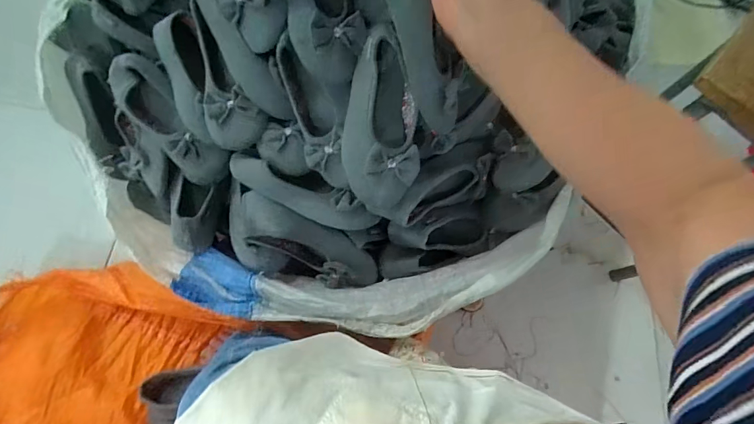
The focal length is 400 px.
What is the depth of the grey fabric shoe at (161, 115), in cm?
65.2
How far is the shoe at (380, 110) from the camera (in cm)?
54.2
